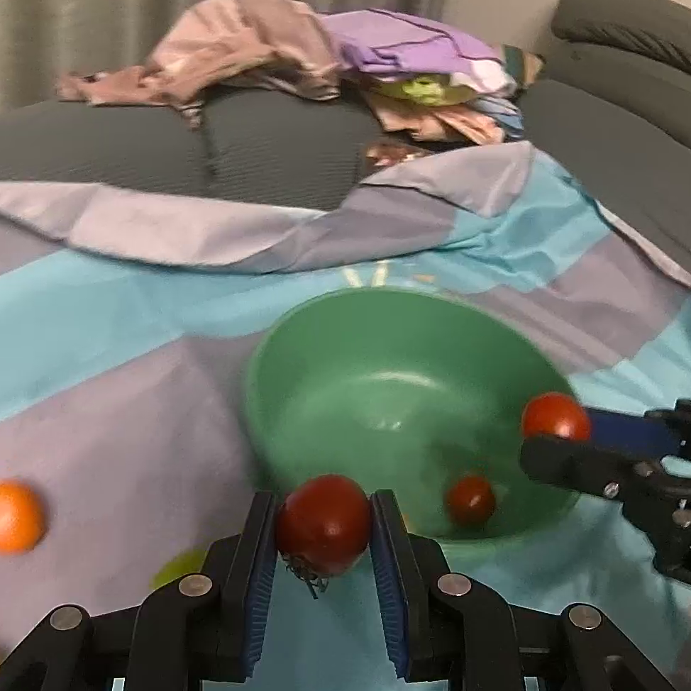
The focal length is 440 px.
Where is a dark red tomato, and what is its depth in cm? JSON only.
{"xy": [323, 523], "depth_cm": 10.5}
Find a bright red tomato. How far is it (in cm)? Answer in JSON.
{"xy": [555, 415], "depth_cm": 15.2}
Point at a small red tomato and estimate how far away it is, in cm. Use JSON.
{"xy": [469, 499], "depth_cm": 25.2}
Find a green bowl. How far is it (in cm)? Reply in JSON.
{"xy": [329, 344], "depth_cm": 31.0}
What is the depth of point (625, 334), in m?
0.49
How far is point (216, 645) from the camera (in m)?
0.07
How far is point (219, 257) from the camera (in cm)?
43.7
